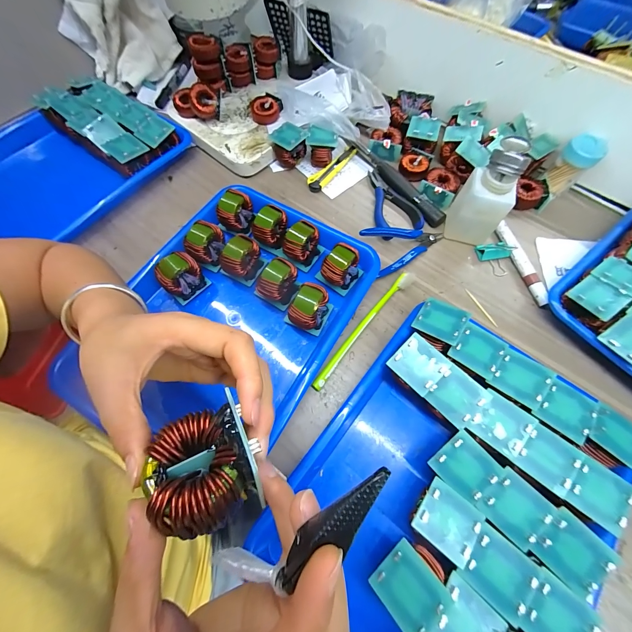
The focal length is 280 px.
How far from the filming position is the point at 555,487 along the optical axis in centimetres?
24.3

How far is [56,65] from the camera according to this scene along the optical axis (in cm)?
53.5

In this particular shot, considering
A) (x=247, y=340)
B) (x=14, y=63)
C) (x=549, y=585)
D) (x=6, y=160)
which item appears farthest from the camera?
(x=14, y=63)

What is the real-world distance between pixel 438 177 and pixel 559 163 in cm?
16.4

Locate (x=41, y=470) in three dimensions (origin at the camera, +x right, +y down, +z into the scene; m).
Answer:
(-0.180, 0.101, 0.185)

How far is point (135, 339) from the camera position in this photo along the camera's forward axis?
0.148 metres

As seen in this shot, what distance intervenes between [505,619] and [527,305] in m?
0.314

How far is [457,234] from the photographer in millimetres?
395

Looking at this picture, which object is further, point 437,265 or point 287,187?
point 287,187

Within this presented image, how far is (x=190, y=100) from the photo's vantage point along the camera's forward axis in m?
0.430

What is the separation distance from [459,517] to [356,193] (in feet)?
1.362

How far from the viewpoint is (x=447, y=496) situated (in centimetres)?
24.0

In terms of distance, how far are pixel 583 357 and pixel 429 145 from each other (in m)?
0.362

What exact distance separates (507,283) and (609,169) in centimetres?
23.7

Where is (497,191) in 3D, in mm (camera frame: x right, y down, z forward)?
(212, -145, 330)

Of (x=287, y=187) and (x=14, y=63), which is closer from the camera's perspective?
(x=287, y=187)

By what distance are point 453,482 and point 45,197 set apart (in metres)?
0.747

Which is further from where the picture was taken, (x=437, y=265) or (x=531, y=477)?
(x=437, y=265)

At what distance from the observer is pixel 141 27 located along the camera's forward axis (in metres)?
0.511

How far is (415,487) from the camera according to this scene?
0.281m

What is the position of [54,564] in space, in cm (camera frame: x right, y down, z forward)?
(-16.0, 15.3, 17.4)

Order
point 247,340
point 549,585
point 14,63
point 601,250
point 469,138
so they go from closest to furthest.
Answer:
1. point 247,340
2. point 549,585
3. point 601,250
4. point 469,138
5. point 14,63

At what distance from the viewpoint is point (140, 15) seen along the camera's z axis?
1.640 ft
